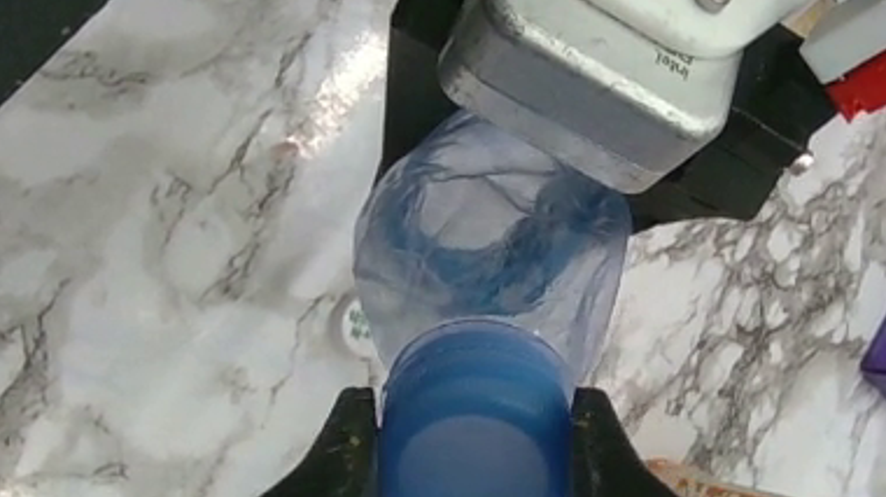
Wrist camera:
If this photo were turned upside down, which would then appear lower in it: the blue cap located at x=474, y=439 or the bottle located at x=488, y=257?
The bottle
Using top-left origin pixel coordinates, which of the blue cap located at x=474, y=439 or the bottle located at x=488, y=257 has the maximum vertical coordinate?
The blue cap
